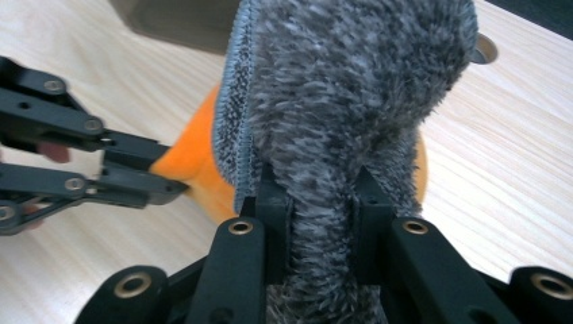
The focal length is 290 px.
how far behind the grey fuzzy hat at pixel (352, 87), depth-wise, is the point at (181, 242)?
~134 mm
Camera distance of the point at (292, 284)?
~78 mm
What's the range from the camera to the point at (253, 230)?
~70 mm
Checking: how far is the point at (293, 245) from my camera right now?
~79 mm
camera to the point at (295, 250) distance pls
~79 mm
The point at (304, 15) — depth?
~69 mm
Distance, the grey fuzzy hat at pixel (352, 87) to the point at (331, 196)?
~28 mm
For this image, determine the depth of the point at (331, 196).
~76 mm
